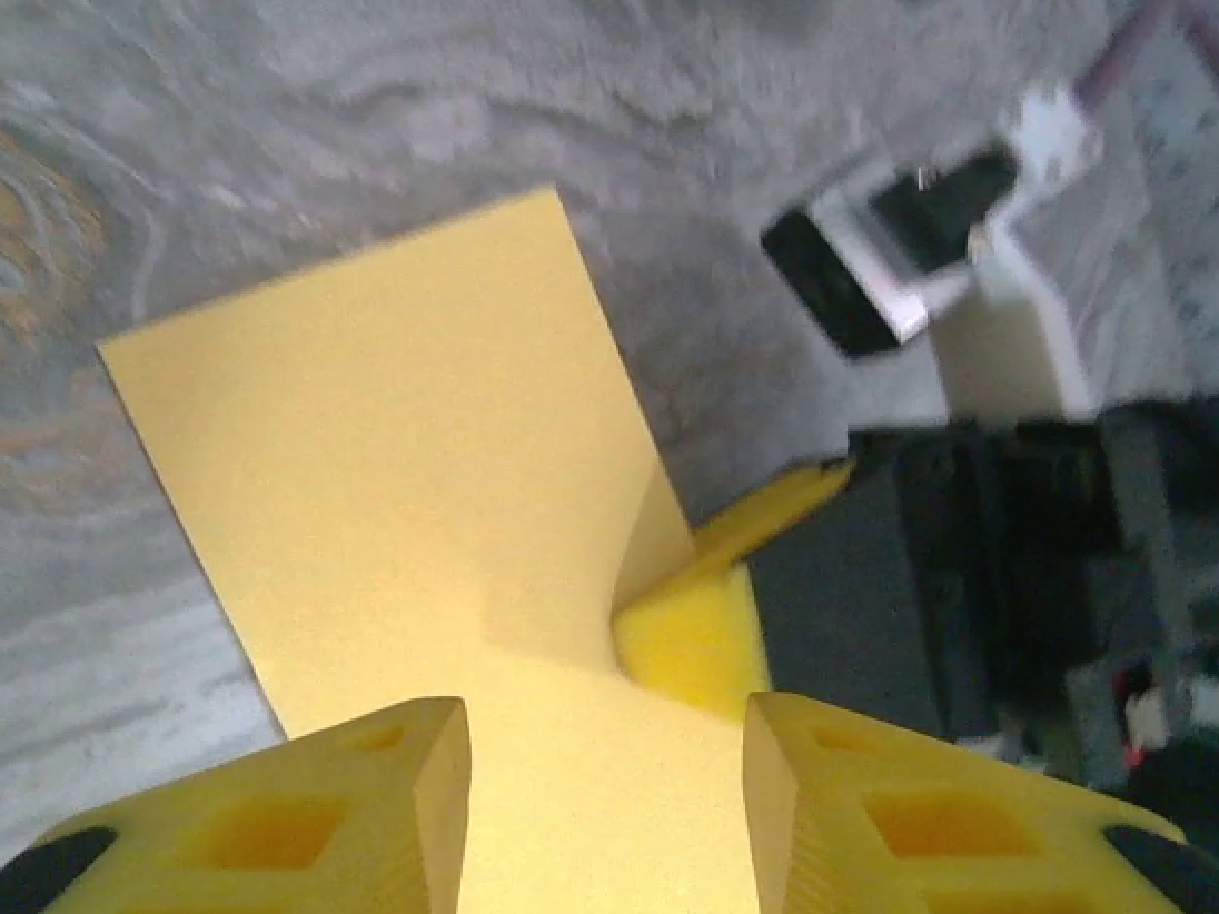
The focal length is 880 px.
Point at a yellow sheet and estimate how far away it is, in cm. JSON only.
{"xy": [399, 448], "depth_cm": 17.5}
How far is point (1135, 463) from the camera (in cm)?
15.3
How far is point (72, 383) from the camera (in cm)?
14.9
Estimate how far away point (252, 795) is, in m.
0.071
